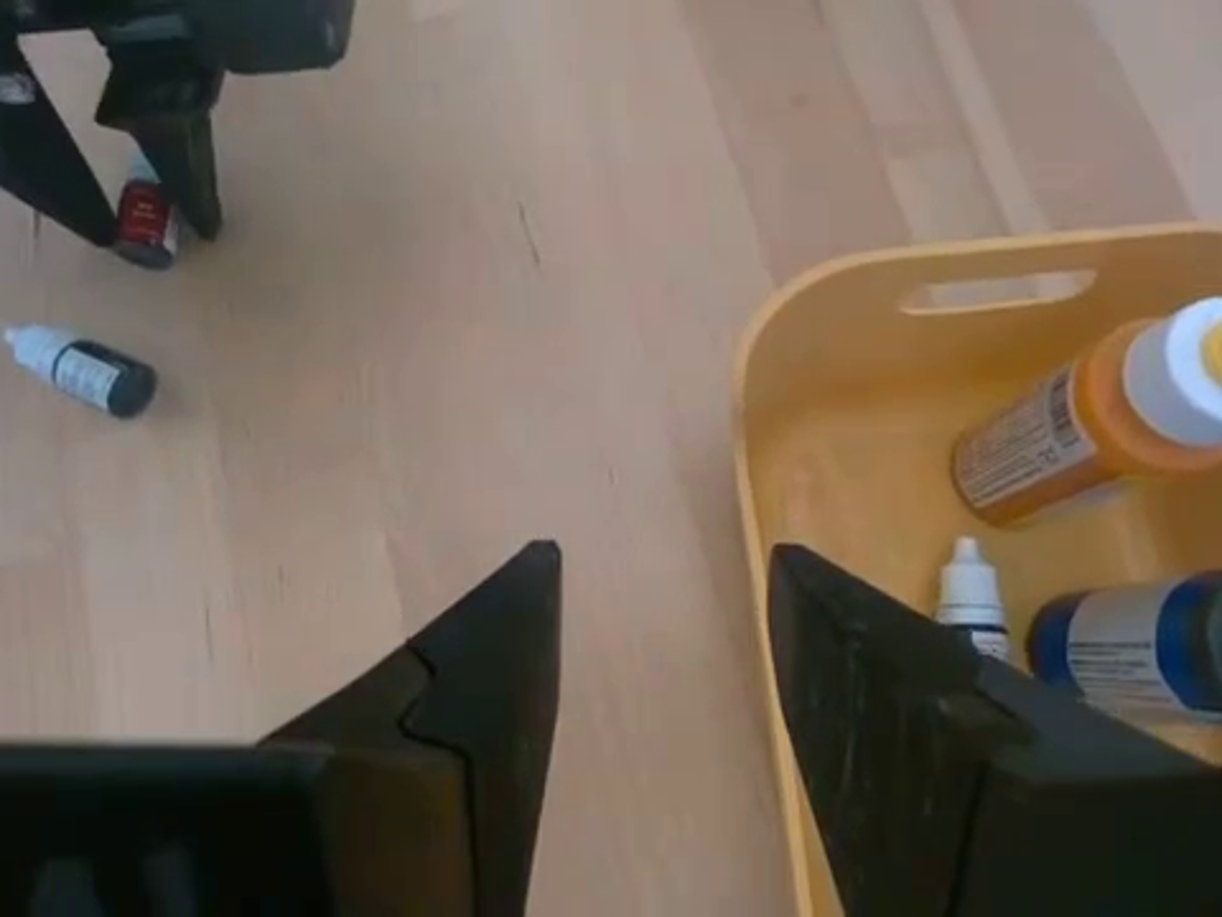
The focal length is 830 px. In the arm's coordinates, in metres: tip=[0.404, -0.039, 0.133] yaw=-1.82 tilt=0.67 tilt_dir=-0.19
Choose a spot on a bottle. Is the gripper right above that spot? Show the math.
Bottle: at (1187, 380)
Going straight down, the gripper lands at: (640, 662)
Error right in the image ≈ 0.106 m
Error up in the image ≈ 0.047 m
Image right, in the arm's axes = (cos(yaw), sin(yaw)) = (cos(-1.82), sin(-1.82)) = (-0.247, -0.969)
Image up, in the arm's axes = (-sin(yaw), cos(yaw)) = (0.969, -0.247)
Move = error right × image right + error up × image up = 0.106 × (-0.247, -0.969) + 0.047 × (0.969, -0.247) = (0.019, -0.114) m
Goal = tip + move = (0.404, -0.039) + (0.019, -0.114) = (0.423, -0.153) m
Length of the move = √(0.019² + (-0.114)²) = 0.116 m
Lined up (within 0.02 m)? 0.116 ≥ 0.02, so no
